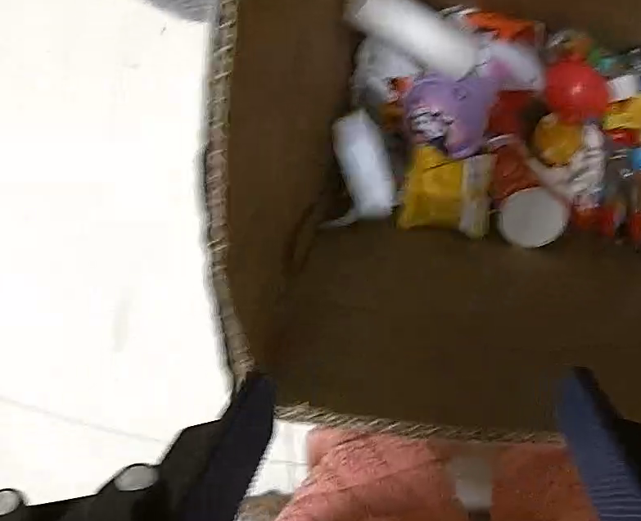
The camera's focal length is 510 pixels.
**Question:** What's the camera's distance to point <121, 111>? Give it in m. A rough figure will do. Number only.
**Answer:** 0.54

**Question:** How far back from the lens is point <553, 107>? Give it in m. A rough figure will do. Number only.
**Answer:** 0.37

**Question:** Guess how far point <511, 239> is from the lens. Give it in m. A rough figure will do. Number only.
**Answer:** 0.38

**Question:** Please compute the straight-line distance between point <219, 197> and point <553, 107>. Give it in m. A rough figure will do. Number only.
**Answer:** 0.33

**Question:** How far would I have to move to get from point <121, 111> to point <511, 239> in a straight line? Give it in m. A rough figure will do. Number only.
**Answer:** 0.45

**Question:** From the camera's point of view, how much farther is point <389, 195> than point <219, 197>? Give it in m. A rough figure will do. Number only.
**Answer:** 0.25

